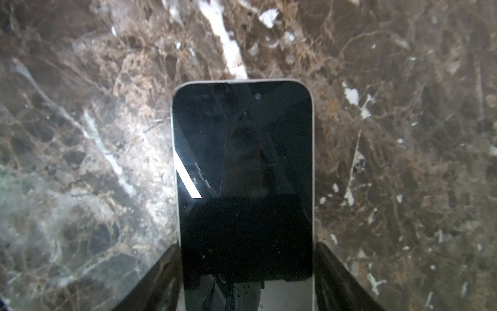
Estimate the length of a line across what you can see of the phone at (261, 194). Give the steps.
True span ~ 7.5 cm
Opposite edges: (176, 196), (313, 194)
Apparent span = sqrt((313 - 176)**2 + (196 - 194)**2) = 137 px
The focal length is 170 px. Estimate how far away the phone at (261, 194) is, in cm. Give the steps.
Depth = focal length * true span / apparent span = 170 * 7.5 / 137 = 9.3 cm
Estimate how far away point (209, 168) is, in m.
0.09
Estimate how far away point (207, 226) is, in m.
0.09
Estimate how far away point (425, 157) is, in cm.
11.0
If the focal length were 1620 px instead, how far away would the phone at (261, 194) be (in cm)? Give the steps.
Depth = focal length * true span / apparent span = 1620 * 7.5 / 137 = 88.7 cm
